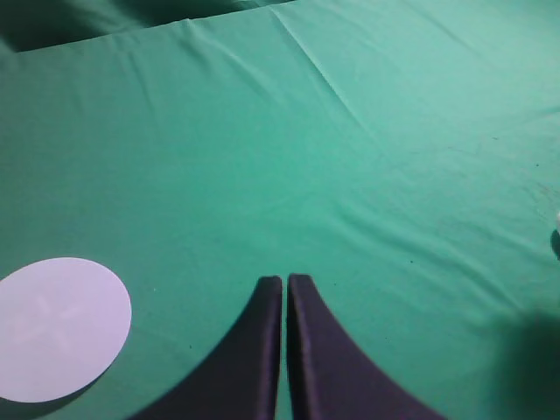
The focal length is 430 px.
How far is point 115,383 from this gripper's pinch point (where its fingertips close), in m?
0.267

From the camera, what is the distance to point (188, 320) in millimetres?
360

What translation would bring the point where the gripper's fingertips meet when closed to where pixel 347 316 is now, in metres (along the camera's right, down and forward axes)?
(0.055, 0.071, 0.247)

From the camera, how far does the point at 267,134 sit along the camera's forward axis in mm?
500

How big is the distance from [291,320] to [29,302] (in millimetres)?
335

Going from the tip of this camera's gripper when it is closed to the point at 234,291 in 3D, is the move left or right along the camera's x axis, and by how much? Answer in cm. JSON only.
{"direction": "left", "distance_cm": 4.2}

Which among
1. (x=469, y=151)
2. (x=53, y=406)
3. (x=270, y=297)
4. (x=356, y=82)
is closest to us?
(x=270, y=297)

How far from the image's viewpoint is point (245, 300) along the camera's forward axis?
372 mm

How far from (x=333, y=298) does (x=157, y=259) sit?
16.3 cm

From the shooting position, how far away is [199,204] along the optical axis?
0.435 metres

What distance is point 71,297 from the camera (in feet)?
1.189

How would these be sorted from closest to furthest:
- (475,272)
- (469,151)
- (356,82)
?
(475,272) < (469,151) < (356,82)

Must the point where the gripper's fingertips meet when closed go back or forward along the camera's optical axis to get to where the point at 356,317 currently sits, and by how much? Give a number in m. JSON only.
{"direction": "forward", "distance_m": 0.246}

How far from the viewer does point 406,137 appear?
19.85 inches

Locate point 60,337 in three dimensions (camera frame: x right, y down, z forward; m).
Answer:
(-0.172, 0.112, 0.342)

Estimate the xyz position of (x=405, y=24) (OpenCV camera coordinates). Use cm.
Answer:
(19.0, -25.8, 65.6)

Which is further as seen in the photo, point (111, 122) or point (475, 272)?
point (111, 122)

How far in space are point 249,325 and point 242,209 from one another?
0.345 m

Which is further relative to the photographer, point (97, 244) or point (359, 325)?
point (97, 244)

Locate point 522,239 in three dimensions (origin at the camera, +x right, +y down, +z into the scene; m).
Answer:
(0.236, 0.043, 0.422)

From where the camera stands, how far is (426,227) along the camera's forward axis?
0.426 meters

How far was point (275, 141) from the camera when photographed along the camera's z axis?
493 mm

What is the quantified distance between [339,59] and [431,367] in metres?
0.413

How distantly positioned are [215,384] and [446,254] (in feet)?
1.243

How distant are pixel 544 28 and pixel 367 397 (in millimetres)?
774

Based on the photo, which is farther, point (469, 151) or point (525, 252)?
point (469, 151)

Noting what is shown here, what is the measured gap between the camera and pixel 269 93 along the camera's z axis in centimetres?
54.6
